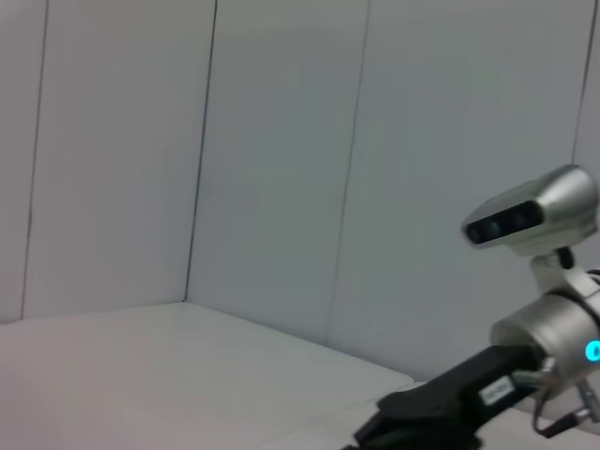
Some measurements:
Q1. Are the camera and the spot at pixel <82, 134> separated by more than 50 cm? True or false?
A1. true

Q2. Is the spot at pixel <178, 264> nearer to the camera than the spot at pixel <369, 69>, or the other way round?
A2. the spot at pixel <369, 69>

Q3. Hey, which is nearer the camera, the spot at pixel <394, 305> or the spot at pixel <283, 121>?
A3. the spot at pixel <394, 305>

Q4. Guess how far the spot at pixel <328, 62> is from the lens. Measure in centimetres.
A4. 113.8 cm

